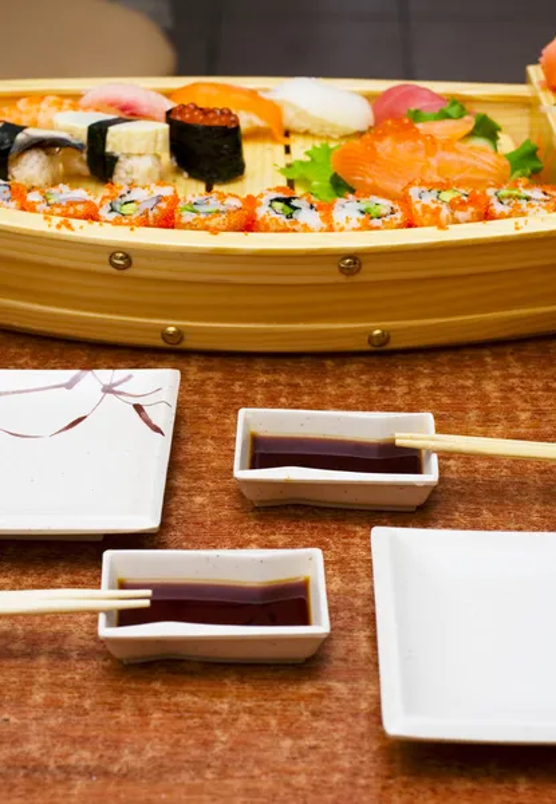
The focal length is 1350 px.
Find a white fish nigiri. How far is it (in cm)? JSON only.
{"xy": [320, 107], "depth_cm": 78.7}
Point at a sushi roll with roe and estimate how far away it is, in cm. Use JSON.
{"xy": [444, 205], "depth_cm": 66.1}
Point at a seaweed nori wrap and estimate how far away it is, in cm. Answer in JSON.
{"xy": [206, 142], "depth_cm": 74.8}
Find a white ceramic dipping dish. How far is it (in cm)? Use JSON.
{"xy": [216, 634], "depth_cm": 52.6}
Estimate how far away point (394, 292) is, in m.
0.655
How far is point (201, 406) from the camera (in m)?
0.654
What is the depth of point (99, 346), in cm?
69.2
